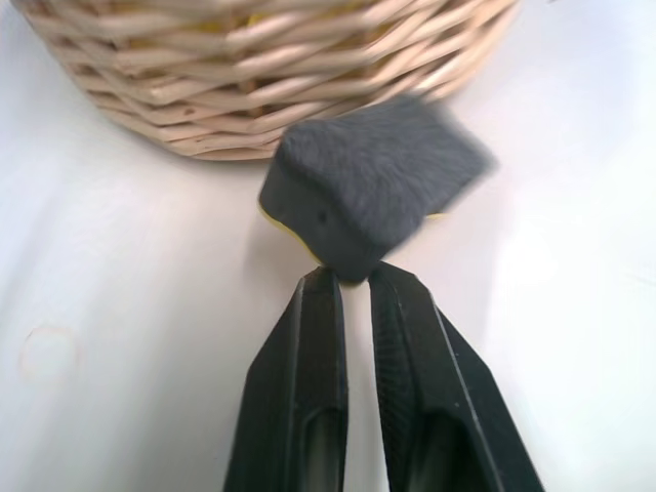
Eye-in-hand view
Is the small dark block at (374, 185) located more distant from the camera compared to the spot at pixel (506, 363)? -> no
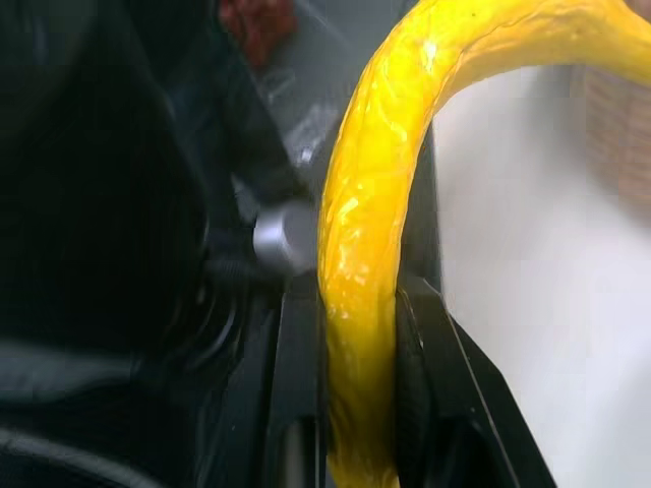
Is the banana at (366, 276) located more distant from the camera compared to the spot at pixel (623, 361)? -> no
